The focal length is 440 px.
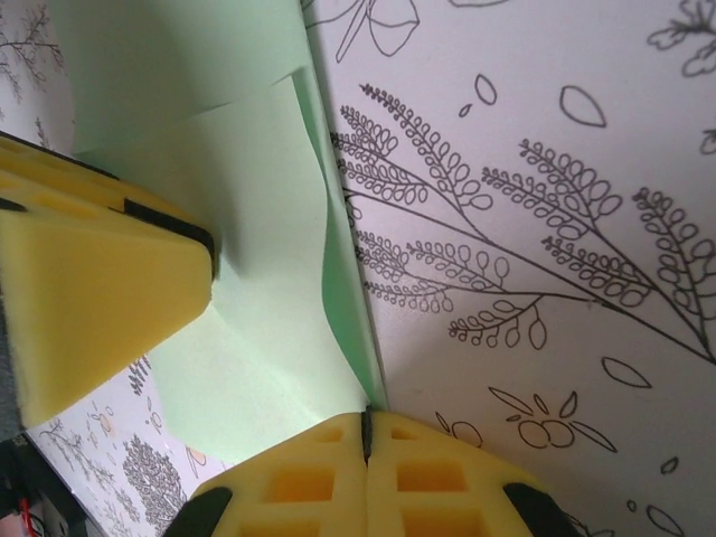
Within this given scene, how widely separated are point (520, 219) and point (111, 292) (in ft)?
0.228

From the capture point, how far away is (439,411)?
8.3 cm

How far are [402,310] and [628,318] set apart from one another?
3.6 centimetres

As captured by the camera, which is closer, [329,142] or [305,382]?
[329,142]

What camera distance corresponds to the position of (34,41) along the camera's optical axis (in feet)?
0.453

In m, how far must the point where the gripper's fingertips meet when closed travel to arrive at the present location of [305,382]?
0.019

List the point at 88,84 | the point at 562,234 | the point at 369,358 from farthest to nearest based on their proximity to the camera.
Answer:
the point at 88,84, the point at 369,358, the point at 562,234

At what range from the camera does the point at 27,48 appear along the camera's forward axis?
142 mm

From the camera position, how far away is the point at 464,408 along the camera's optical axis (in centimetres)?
7.9

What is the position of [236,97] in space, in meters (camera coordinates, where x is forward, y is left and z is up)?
(0.090, 0.026, 0.035)

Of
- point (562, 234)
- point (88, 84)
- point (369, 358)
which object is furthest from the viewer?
point (88, 84)

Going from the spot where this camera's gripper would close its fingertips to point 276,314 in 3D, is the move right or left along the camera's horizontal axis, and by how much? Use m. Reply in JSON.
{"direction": "left", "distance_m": 0.020}

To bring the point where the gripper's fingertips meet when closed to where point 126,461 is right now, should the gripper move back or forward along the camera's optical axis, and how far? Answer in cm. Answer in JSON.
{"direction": "forward", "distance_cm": 10.4}

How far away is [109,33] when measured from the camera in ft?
0.368

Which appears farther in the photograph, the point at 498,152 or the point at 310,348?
the point at 310,348

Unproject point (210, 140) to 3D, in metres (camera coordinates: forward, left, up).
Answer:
(0.098, 0.034, 0.029)

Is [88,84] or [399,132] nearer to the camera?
[399,132]

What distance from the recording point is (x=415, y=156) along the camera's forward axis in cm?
7.1

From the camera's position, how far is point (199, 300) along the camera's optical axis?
3.77 inches

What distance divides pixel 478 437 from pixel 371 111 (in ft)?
0.200

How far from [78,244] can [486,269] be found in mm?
66

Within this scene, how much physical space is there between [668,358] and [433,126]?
4.6 cm

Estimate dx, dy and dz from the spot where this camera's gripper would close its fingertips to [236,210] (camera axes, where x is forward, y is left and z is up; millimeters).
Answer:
(5, 29, 48)

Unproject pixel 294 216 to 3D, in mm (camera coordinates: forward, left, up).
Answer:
(88, 13, 10)

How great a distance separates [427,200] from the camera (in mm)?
72

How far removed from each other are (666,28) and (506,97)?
0.062ft

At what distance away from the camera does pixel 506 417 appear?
0.245 feet
